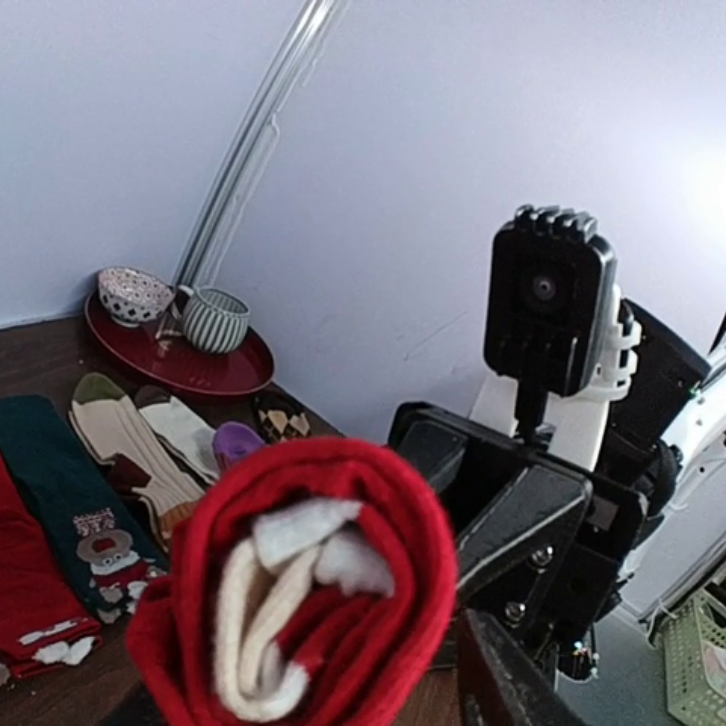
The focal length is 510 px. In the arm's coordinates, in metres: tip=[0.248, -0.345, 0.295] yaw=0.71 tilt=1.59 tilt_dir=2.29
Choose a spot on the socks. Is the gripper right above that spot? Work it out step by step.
Socks: pixel (309, 589)
Going straight down, the gripper lands: below the image
Gap right in the image ~ -0.019 m
Gap up in the image ~ -0.016 m (measured in the arm's xy plane; from this camera angle, the point appears above the landing spot)
Image right, in the arm's axes = (cos(yaw), sin(yaw)) = (cos(0.71), sin(0.71)) = (0.758, 0.652)
Image up, in the arm's axes = (-sin(yaw), cos(yaw)) = (-0.652, 0.758)
Move = gap right * image right + gap up * image up = -0.019 * (0.758, 0.652) + (-0.016) * (-0.652, 0.758) = (-0.004, -0.025) m
Goal = tip + move = (0.248, -0.345) + (-0.004, -0.025) = (0.244, -0.370) m
Distance to move = sqrt((-0.004)**2 + (-0.025)**2) = 0.025 m
Lined up (within 0.02 m)? 0.025 >= 0.02, so no
